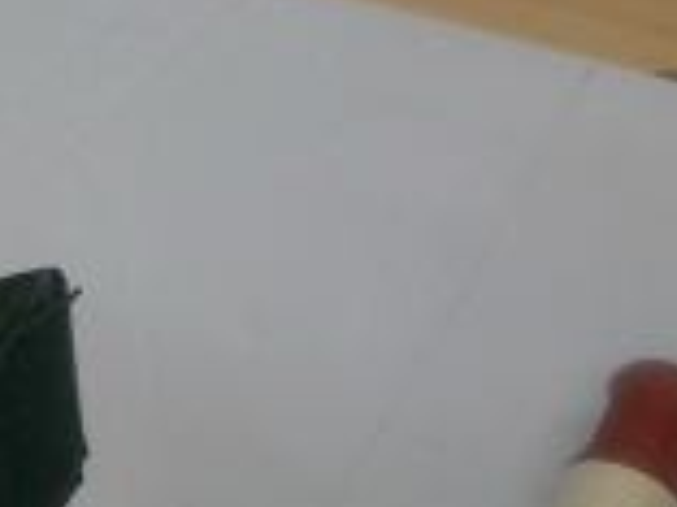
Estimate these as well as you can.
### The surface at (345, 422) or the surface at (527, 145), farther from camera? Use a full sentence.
Between the surface at (527, 145) and the surface at (345, 422), the one that lies farther from the camera is the surface at (527, 145).

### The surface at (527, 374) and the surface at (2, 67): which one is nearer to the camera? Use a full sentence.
Looking at the surface at (527, 374) and the surface at (2, 67), the camera sits closer to the surface at (527, 374).

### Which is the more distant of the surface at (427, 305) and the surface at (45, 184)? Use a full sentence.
Between the surface at (427, 305) and the surface at (45, 184), the object deeper in the scene is the surface at (45, 184).

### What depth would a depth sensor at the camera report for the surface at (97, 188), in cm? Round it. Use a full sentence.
Looking through the camera, the surface at (97, 188) is about 26 centimetres away.

